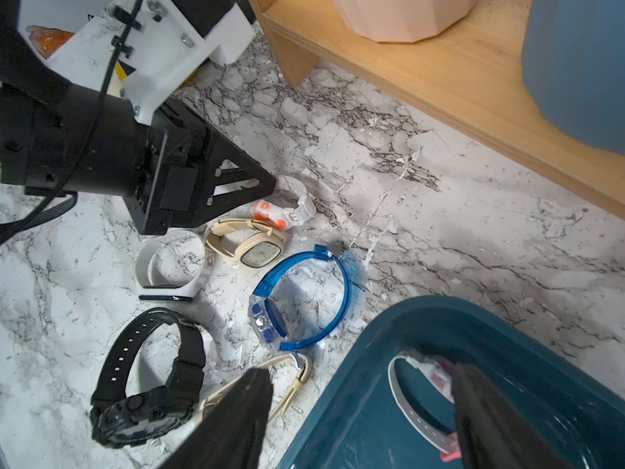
(1) If the box drawn around the tan watch located at 262,247 is expanded until it covers the black watch located at 128,420 too, which vertical edge of the box stays where it was, the right or left one?
Solution: Right.
(2) If you stood behind the lens, would the blue watch located at 268,325 be on your right compared to the black watch located at 128,420?
Solution: Yes.
(3) Shifting the gripper to the camera's right: is that moving closer to the tan watch located at 262,247?
Solution: No.
(4) To close the horizontal gap between the blue watch located at 268,325 and the gripper by moving only the blue watch located at 268,325, should it be shifted left or right?
Solution: Right.
